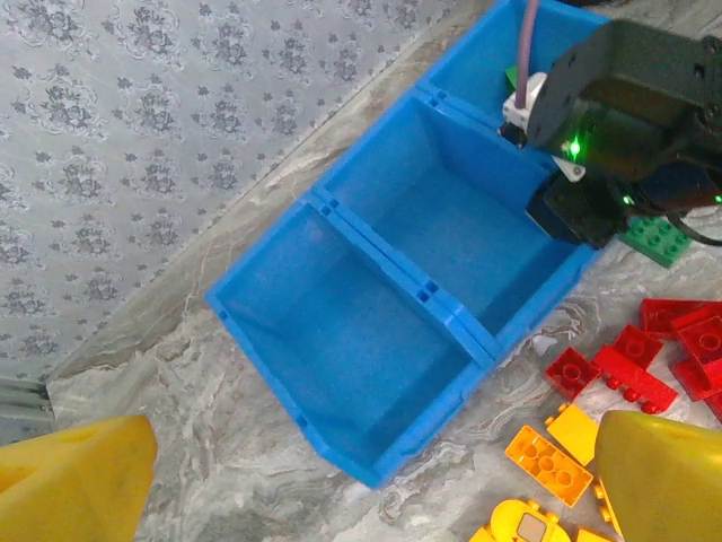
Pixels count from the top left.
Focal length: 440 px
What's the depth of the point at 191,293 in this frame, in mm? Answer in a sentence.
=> In this image, the depth of the point at 191,293 is roughly 600 millimetres.
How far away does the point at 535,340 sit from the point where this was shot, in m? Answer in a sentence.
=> The point at 535,340 lies at roughly 0.430 metres from the camera.
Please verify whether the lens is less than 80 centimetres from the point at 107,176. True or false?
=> True
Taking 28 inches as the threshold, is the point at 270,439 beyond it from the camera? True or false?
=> False
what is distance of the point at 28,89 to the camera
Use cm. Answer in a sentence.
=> In this image, the depth of the point at 28,89 is roughly 42.3 centimetres.
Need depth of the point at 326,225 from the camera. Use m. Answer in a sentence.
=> The camera sees the point at 326,225 at a depth of 0.466 metres.
